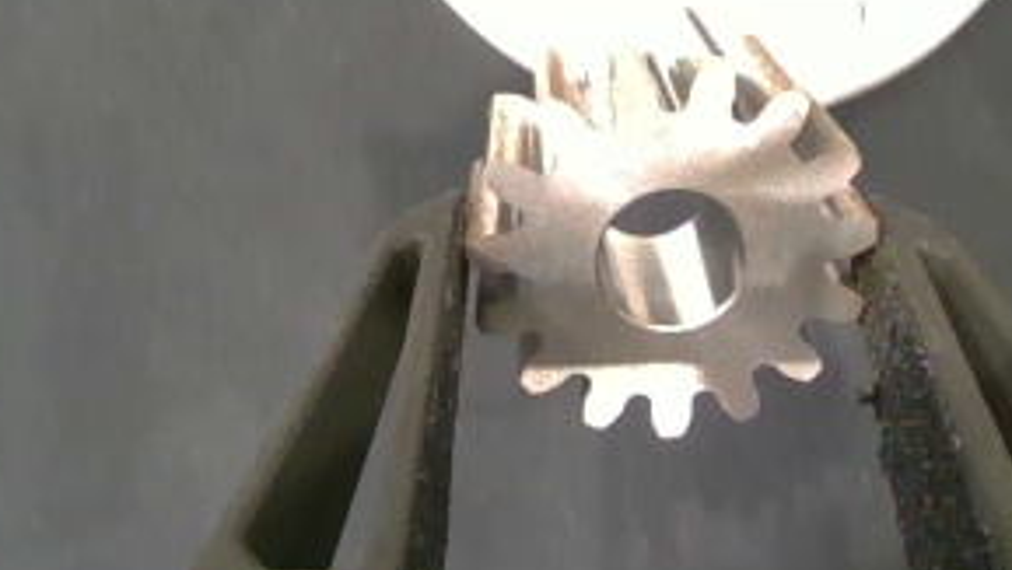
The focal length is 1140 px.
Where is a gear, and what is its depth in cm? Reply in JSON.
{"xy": [607, 183], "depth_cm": 10.7}
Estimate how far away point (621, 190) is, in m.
0.108
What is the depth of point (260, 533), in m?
0.080
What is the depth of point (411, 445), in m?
0.086
